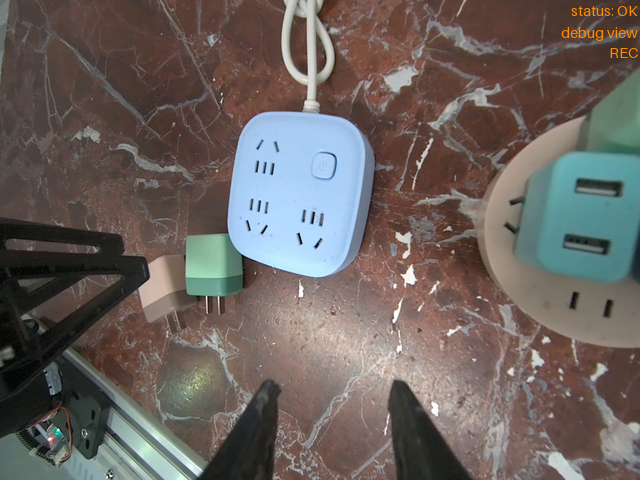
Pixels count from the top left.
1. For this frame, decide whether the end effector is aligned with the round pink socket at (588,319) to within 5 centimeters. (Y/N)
N
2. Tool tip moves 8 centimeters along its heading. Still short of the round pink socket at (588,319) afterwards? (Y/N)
N
